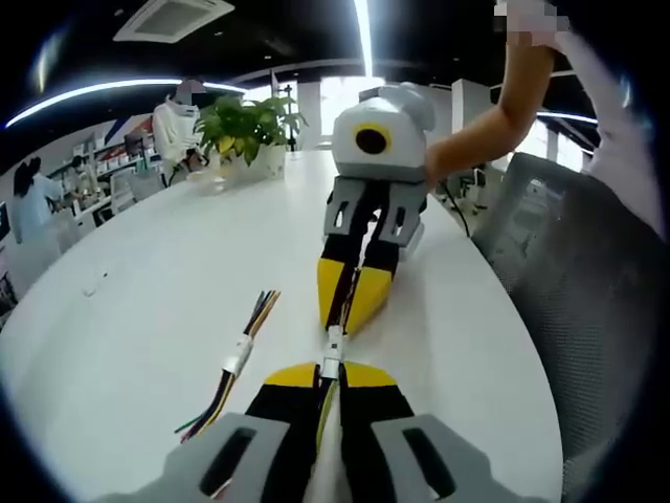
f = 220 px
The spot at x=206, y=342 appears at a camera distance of 15 centimetres.
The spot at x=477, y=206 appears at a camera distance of 285 centimetres.
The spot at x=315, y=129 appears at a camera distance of 462 centimetres.
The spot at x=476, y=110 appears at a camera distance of 329 centimetres.
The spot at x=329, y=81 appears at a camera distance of 401 centimetres.
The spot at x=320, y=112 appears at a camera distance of 444 centimetres.
